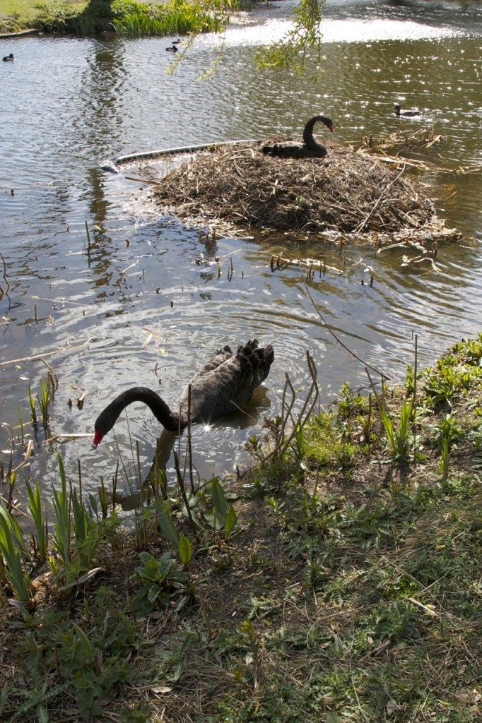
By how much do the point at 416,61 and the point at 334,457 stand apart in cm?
2071

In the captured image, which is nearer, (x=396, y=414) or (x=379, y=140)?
(x=396, y=414)

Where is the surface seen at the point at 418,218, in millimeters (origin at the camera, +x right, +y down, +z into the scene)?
(2595, -2098, 9641)

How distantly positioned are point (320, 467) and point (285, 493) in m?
0.37

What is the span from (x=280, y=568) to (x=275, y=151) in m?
8.89

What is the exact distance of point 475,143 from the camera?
1355 cm

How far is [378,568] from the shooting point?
3244mm

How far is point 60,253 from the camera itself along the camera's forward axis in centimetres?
866

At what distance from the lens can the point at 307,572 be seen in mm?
3254

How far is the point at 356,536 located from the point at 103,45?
23.0 metres

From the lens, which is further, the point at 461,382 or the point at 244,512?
the point at 461,382

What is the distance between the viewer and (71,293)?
7590 mm

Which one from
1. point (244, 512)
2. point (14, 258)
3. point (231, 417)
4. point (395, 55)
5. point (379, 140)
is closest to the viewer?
point (244, 512)

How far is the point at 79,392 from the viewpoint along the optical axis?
18.9ft

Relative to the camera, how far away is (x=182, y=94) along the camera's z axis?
16594 millimetres

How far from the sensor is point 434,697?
259 cm

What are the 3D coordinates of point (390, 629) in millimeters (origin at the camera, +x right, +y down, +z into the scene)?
(654, 1173, 2877)

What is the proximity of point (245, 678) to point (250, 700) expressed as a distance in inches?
4.7

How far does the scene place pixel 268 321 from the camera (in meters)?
7.03

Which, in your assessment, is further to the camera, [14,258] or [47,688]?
[14,258]

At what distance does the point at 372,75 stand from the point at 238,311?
15.1 m

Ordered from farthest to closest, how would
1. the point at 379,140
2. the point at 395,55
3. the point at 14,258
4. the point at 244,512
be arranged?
the point at 395,55 → the point at 379,140 → the point at 14,258 → the point at 244,512

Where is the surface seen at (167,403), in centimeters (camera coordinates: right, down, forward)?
(-64, 37, 575)
